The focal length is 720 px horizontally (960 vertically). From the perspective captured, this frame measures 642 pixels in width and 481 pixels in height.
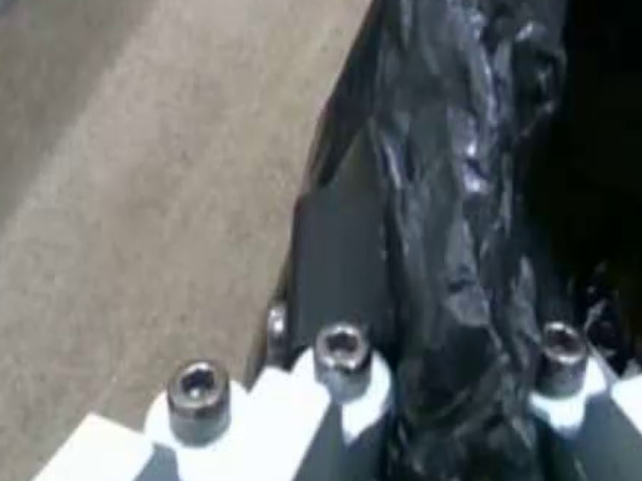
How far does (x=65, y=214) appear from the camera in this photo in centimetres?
51.9

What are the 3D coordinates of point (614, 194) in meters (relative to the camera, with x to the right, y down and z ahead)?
(0.101, -0.012, 0.244)

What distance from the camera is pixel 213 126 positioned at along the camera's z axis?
55.6 cm

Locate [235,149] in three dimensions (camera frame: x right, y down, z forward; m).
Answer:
(-0.064, -0.053, 0.548)

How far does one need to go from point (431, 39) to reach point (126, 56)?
0.51 meters

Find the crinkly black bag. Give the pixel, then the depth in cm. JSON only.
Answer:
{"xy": [480, 90], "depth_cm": 10.6}

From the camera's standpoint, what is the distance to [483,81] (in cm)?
10.6

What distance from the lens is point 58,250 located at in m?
0.51

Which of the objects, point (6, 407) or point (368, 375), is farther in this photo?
point (6, 407)

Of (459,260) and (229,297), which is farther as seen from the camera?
(229,297)

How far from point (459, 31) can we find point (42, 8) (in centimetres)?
55.5

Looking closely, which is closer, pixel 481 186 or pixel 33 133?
pixel 481 186

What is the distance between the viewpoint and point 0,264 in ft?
1.65

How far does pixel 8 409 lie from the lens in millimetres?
465

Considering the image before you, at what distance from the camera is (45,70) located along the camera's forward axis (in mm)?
567

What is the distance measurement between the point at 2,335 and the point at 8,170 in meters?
0.10

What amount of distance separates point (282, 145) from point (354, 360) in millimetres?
462

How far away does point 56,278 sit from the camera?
50.1 centimetres
